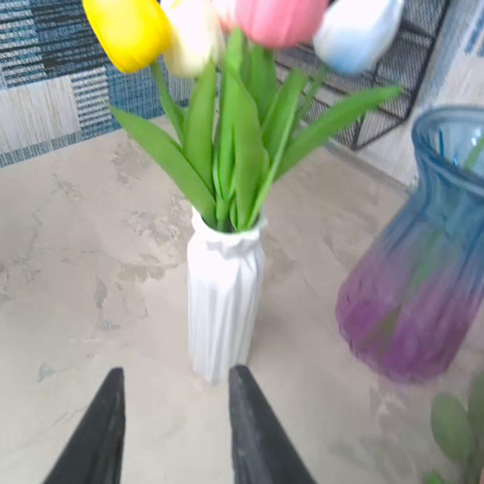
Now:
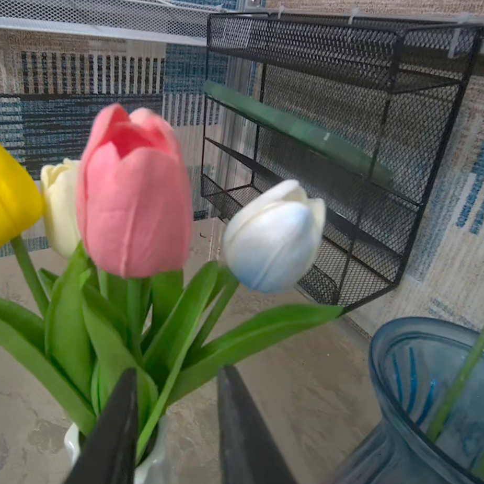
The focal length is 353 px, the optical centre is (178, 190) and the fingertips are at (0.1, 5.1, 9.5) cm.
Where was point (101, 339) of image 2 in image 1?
[245, 112]
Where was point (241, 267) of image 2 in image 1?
[333, 53]
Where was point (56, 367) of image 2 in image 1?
[189, 163]
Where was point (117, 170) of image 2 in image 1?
out of view
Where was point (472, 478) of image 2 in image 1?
out of view
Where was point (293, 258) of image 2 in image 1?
[373, 36]
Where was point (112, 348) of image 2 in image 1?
[250, 121]
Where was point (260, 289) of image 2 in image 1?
[347, 72]
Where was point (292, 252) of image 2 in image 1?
[378, 30]
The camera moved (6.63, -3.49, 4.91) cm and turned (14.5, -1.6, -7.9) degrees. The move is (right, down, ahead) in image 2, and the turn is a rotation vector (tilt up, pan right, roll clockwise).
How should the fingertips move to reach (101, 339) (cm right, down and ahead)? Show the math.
In image 1: (245, 112)
Lens distortion: small
Corrected for the turn = (245, 112) rotated by (-14.5, 1.6, 7.9) degrees = (258, 213)
Parallax in x = 258 - 101 = 157 px
Pixels from centre = 258 - 178 = 80 px
Depth = (focal length * move right - pixels from centre * move ahead) / parallax = (353 * 6.63 - 80 * 4.91) / 157 = (2340.39 - 392.8) / 157 = 1947.59 / 157 = 12.4 cm
Right of the camera ≈ -2.7 cm
Down from the camera ≈ 4.9 cm
From the fingertips = (right, down, depth) - fingertips = (-2.7, 4.9, 12.4) - (0.1, 5.1, 9.5) = (-2.8, -0.2, 2.9) cm
Is that point where the fingertips would close? no
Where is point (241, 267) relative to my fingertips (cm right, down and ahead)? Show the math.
In image 1: (333, 53)
Lens distortion: small
Corrected for the turn = (333, 53) rotated by (-14.5, 1.6, 7.9) degrees = (347, 169)
Parallax in x = 347 - 241 = 106 px
Pixels from centre = 347 - 178 = 169 px
Depth = (focal length * move right - pixels from centre * move ahead) / parallax = (353 * 6.63 - 169 * 4.91) / 106 = (2340.39 - 829.79) / 106 = 1510.6 / 106 = 14.3 cm
Right of the camera ≈ 2.5 cm
Down from the camera ≈ 2.9 cm
From the fingertips = (right, down, depth) - fingertips = (2.5, 2.9, 14.3) - (0.1, 5.1, 9.5) = (2.4, -2.2, 4.8) cm
Is that point where the fingertips would close? no
